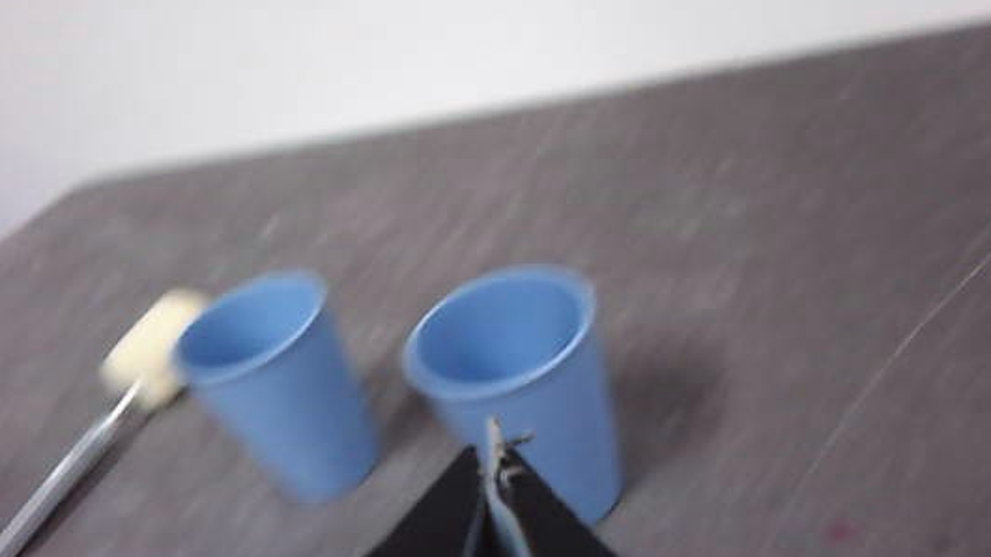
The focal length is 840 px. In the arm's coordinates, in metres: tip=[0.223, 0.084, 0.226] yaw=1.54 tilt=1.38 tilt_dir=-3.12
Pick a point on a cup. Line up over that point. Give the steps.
Cup: pixel (262, 363)
Spot straight below the gripper: below the image
Gap right in the image: about -0.142 m
Gap up in the image: about 0.221 m
Image right, in the arm's axes = (cos(yaw), sin(yaw)) = (cos(1.54), sin(1.54)) = (0.031, 1.000)
Image up, in the arm's axes = (-sin(yaw), cos(yaw)) = (-1.000, 0.031)
Move = gap right * image right + gap up * image up = -0.142 * (0.031, 1.000) + 0.221 * (-1.000, 0.031) = (-0.225, -0.135) m
Goal = tip + move = (0.223, 0.084) + (-0.225, -0.135) = (-0.002, -0.051) m
Length of the move = sqrt((-0.225)^2 + (-0.135)^2) = 0.262 m
Lined up already (within 0.02 m)? 0.262 >= 0.02, so no
